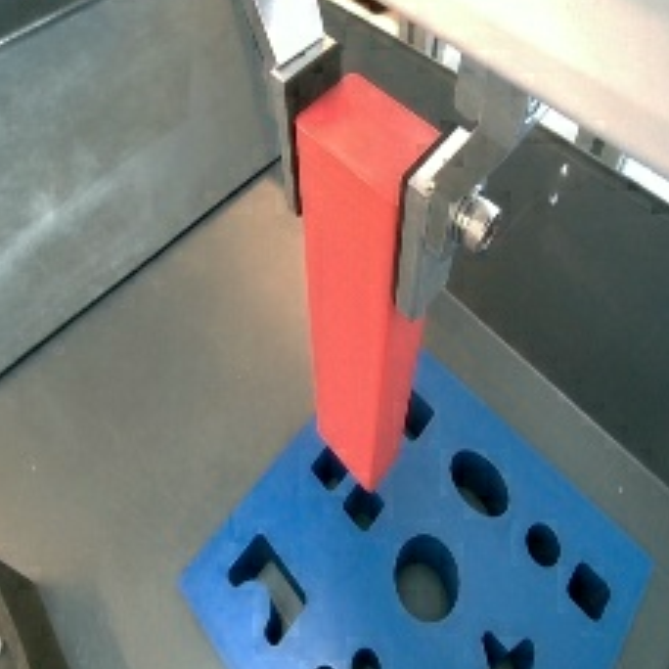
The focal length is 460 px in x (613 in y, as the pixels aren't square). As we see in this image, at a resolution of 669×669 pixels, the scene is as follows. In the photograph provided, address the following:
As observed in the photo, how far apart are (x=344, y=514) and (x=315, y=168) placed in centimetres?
23.5

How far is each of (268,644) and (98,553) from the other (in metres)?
0.171

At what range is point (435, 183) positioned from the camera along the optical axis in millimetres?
110

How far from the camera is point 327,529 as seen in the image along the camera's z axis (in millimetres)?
321

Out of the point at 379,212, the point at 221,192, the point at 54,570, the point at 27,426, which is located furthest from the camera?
the point at 221,192

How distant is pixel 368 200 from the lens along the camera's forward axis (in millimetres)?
123

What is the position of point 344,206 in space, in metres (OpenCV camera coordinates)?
(0.003, -0.027, 0.131)

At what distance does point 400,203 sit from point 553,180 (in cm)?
30.1

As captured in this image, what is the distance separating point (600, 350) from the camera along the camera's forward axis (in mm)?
380

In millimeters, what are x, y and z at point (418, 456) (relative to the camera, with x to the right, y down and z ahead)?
(63, 68, 343)

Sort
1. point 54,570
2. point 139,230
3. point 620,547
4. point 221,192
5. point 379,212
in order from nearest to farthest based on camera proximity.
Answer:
point 379,212
point 620,547
point 54,570
point 139,230
point 221,192

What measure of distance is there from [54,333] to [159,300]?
0.359ft

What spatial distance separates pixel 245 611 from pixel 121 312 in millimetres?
294

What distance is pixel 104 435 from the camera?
1.375ft

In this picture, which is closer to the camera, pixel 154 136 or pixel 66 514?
pixel 66 514

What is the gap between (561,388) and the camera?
0.416 m

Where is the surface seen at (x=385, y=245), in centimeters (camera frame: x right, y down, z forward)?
(1.4, -1.9, 12.6)

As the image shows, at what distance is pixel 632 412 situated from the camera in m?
0.376

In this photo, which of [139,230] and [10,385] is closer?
[10,385]

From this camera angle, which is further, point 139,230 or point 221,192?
point 221,192

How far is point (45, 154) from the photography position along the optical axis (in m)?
0.473

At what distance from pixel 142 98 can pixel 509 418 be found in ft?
1.535

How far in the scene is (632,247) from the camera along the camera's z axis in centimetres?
33.7
